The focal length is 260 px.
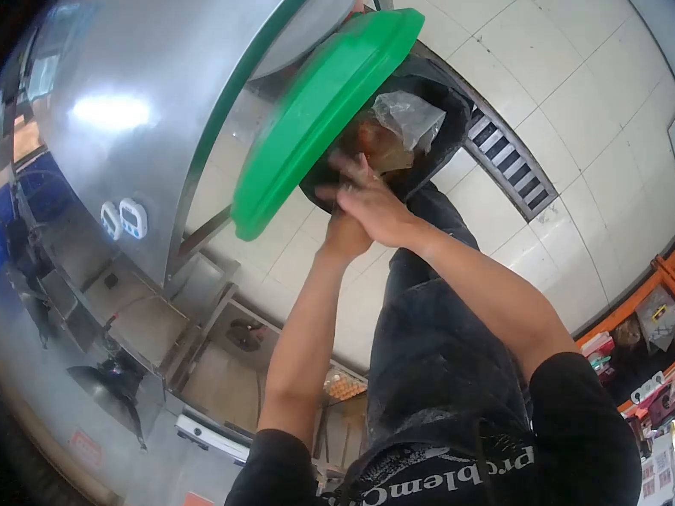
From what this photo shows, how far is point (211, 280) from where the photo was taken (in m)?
1.486

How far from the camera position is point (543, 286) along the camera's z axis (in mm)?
1106

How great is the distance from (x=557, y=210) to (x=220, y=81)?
1377mm

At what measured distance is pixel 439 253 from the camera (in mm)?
369

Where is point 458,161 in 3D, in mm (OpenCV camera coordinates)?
(470, -368, 914)

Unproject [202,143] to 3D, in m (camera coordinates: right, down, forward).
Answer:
(-0.169, -0.133, 0.272)

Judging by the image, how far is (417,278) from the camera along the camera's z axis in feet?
2.328

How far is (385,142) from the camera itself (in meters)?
0.623

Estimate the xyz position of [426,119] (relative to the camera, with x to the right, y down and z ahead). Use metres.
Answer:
(0.197, -0.312, 0.525)

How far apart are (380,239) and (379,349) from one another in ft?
1.057

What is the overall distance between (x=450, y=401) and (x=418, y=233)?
305 mm

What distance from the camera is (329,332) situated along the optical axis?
0.413 meters

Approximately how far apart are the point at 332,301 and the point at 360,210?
152mm

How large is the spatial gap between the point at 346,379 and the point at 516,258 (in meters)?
1.346

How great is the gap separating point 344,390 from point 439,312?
4.855 ft

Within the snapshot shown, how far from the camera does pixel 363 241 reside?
442mm

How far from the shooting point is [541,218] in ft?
3.244

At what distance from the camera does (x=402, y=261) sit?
804mm
